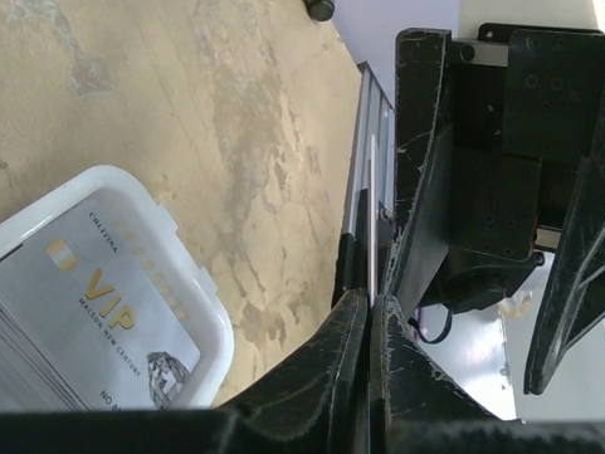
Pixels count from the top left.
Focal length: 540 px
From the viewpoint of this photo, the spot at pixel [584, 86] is 18.4 cm away.
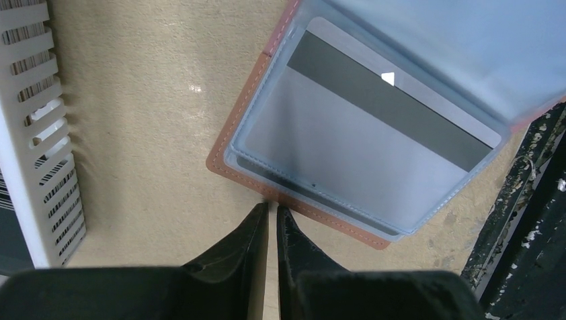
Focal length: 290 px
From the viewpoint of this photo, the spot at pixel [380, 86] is 10.3 cm away.
